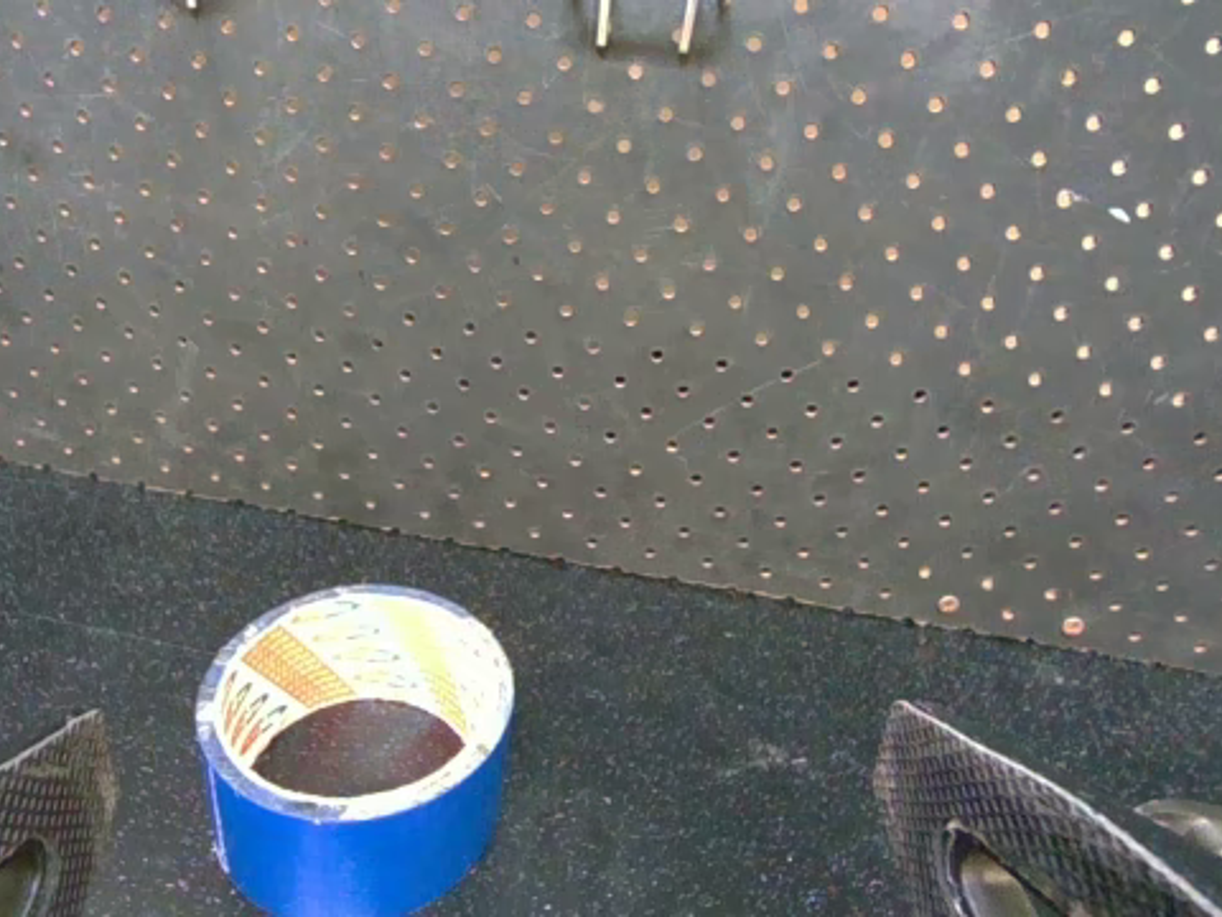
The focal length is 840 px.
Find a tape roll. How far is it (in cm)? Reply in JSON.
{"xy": [339, 854], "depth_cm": 21.0}
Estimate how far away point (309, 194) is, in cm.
33.4
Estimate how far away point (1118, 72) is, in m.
0.273
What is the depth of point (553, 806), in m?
0.269
